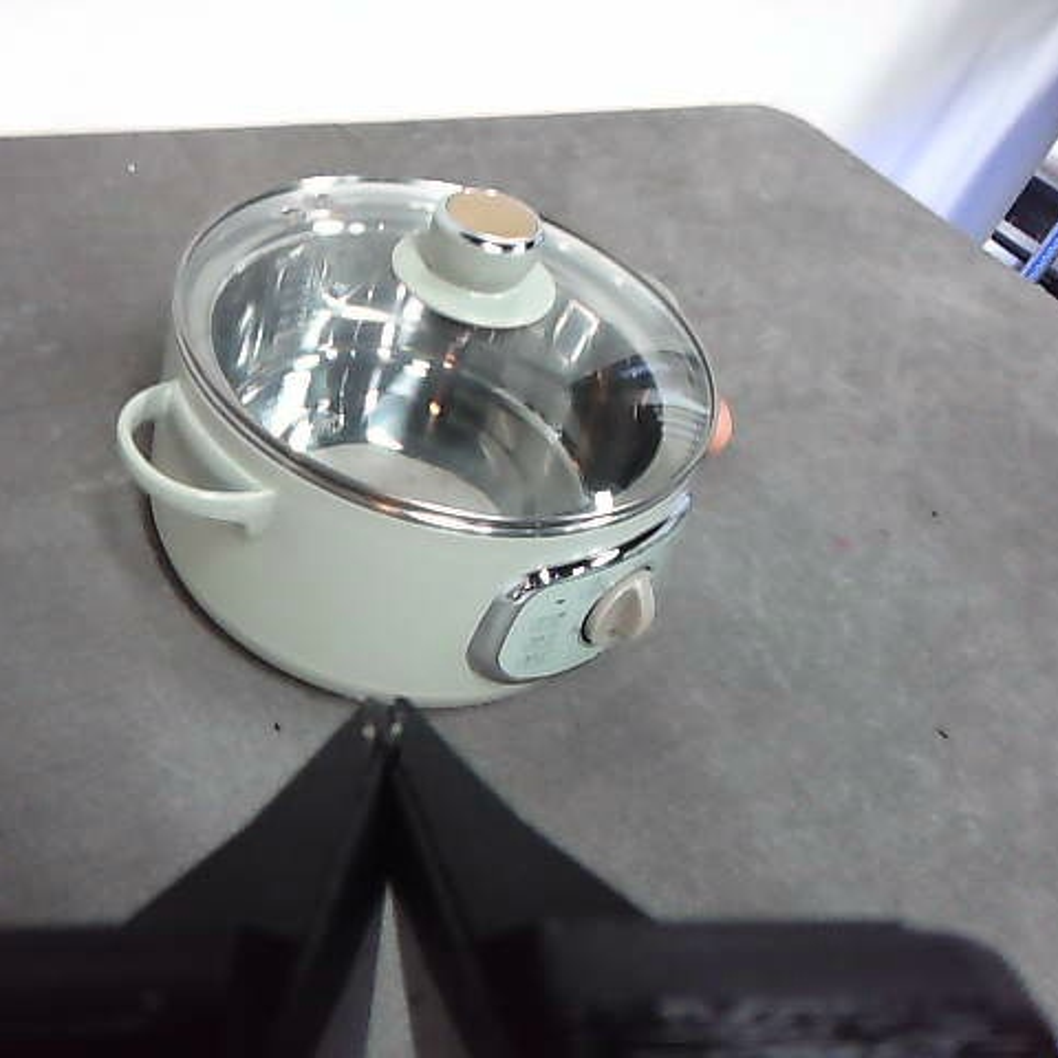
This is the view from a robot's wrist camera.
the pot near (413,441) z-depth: 55.4 centimetres
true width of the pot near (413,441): 21.7 centimetres
